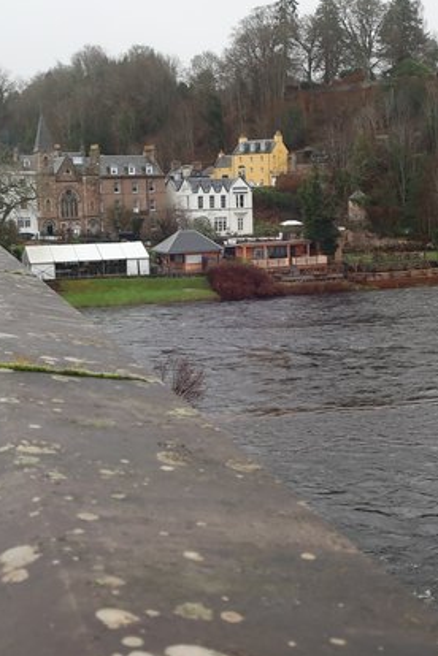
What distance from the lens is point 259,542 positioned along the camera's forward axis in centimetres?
236

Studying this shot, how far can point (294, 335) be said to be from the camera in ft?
124

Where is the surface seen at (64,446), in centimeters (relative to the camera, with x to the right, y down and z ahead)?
(-55, 42, 295)

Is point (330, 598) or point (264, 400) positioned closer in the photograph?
point (330, 598)

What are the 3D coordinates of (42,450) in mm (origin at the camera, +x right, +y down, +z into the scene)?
(-610, 425, 2869)

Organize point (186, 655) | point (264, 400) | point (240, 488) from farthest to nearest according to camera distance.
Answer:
point (264, 400)
point (240, 488)
point (186, 655)

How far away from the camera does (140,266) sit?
61.6 metres

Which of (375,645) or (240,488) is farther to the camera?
(240,488)

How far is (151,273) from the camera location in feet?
201

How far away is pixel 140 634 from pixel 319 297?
51.4 meters

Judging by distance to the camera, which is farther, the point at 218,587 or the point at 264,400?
the point at 264,400

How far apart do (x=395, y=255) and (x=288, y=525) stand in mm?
63889

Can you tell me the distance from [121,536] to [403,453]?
1713 cm

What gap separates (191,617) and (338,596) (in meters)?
0.42

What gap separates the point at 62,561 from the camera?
2071mm

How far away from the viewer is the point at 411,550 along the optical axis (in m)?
13.3

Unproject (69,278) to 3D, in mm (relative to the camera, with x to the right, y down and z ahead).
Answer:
(-10701, -3597, 58886)

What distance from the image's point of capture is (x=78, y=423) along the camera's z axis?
10.7 ft

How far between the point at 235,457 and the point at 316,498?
13.3m

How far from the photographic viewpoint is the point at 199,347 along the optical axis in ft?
117

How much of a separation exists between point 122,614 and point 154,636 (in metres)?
0.10

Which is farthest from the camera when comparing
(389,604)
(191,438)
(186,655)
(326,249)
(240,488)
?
(326,249)

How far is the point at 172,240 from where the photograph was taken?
63335 millimetres
